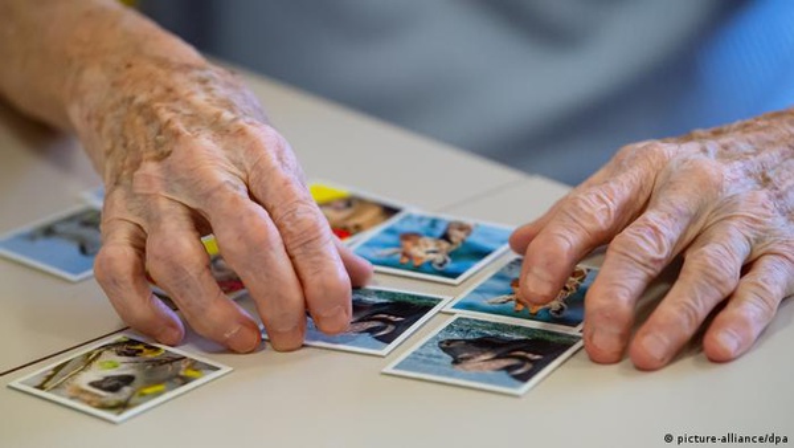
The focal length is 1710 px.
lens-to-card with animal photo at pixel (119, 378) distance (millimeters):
597
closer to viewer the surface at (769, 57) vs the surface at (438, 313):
surface at (438, 313)
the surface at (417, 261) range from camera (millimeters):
675
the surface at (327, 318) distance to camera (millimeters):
608
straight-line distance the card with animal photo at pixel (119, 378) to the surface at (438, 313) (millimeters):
118
